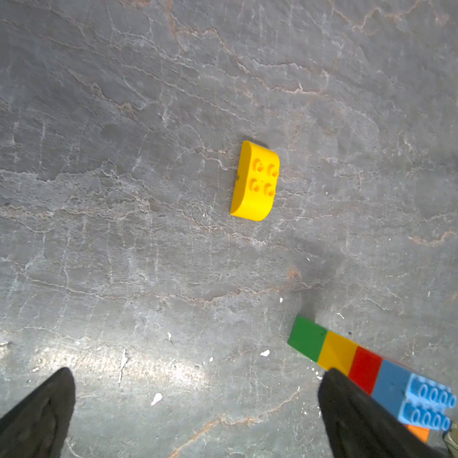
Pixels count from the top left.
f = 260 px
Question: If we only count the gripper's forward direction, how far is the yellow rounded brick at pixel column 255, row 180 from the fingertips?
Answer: 14.8 centimeters along the approach axis.

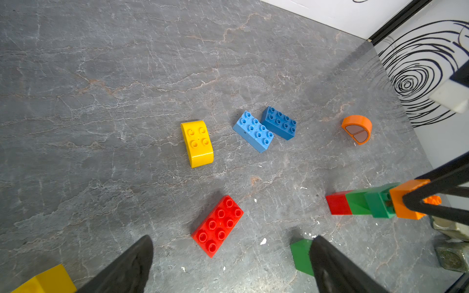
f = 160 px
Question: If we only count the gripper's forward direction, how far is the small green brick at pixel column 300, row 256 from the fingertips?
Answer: 7.8 centimeters along the approach axis.

